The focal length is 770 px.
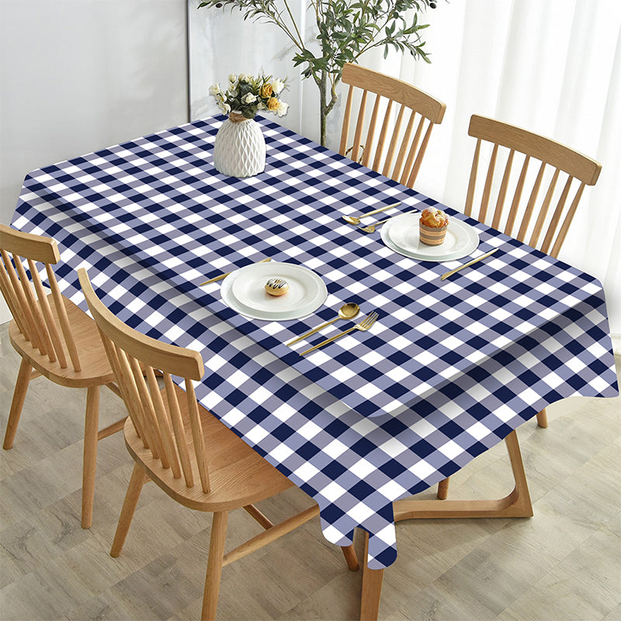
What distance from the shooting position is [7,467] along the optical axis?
242 cm

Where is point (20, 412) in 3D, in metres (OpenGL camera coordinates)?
(-0.91, -0.32, -2.44)

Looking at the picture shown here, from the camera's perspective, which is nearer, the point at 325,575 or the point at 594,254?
the point at 325,575

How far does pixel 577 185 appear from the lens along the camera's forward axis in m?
3.06

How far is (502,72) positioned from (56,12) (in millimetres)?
1720

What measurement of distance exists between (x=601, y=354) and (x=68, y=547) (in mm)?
1512

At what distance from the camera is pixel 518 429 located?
103 inches

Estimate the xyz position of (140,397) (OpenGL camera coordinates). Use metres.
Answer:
(-0.37, -0.19, -1.66)

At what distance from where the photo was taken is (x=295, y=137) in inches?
102

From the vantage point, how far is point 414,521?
7.48ft

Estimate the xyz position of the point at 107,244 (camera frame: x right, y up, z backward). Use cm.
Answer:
(-53, 17, -202)

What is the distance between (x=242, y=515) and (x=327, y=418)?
2.82ft

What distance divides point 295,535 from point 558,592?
2.41ft

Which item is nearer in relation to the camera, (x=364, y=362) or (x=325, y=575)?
(x=364, y=362)

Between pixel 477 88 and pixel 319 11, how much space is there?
889mm

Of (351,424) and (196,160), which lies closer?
(351,424)

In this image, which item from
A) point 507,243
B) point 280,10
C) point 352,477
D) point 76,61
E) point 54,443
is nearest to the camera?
point 352,477

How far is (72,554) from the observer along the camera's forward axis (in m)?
2.15

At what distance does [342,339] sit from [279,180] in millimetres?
784

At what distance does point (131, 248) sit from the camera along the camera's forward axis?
1970mm

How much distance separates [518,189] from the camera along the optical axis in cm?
234

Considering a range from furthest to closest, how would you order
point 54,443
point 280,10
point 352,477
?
point 280,10
point 54,443
point 352,477

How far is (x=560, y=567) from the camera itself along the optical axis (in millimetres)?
2146
